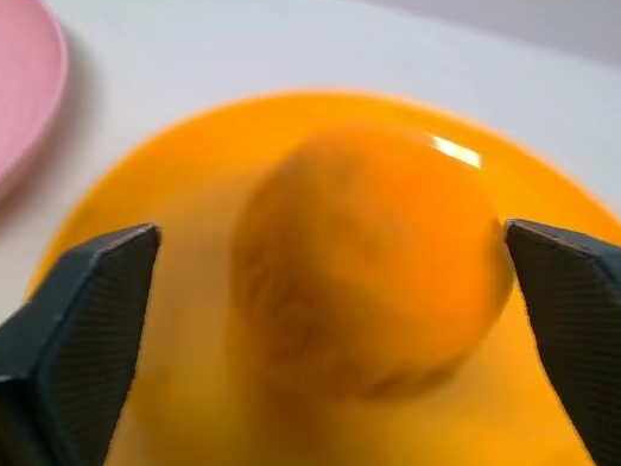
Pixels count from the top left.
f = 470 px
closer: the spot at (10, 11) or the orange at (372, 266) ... the orange at (372, 266)
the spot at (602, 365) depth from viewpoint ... 7.3 centimetres
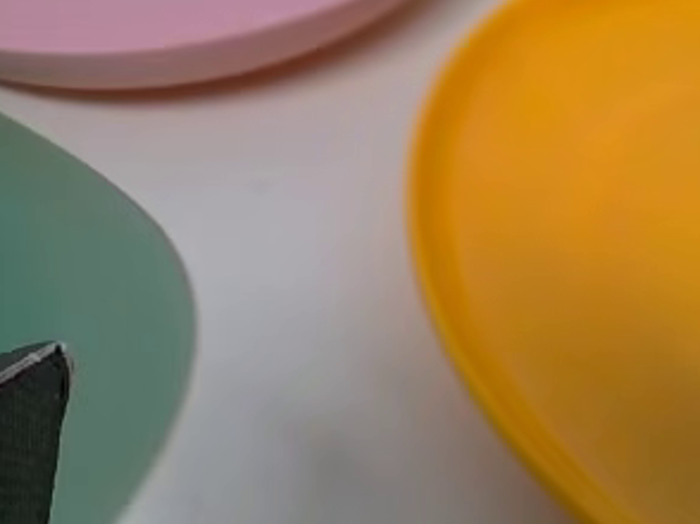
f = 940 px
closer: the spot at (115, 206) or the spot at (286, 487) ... the spot at (286, 487)
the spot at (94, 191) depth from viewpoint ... 21.1 centimetres
